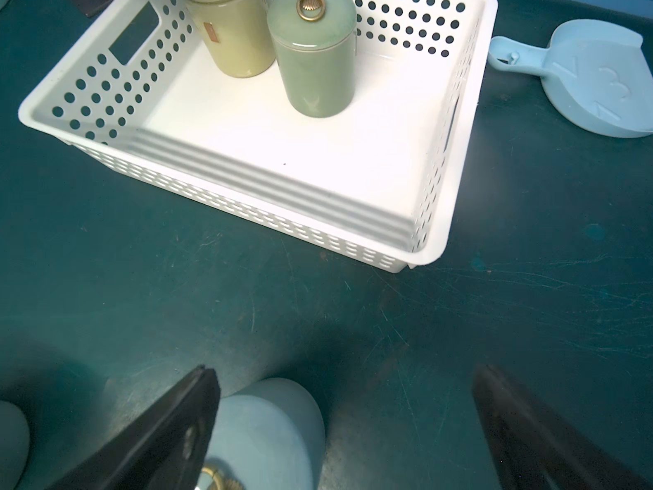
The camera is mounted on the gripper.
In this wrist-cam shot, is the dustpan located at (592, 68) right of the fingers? Yes
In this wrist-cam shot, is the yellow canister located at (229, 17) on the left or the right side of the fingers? Left
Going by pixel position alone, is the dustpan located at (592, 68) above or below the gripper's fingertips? Above
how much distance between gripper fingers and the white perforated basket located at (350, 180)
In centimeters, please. 22.0 cm
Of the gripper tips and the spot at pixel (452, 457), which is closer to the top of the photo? The gripper tips
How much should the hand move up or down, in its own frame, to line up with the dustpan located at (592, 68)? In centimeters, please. 10.1 cm up
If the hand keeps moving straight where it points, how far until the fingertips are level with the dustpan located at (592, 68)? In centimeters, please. 31.3 cm
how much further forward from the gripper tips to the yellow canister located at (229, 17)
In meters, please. 0.262 m
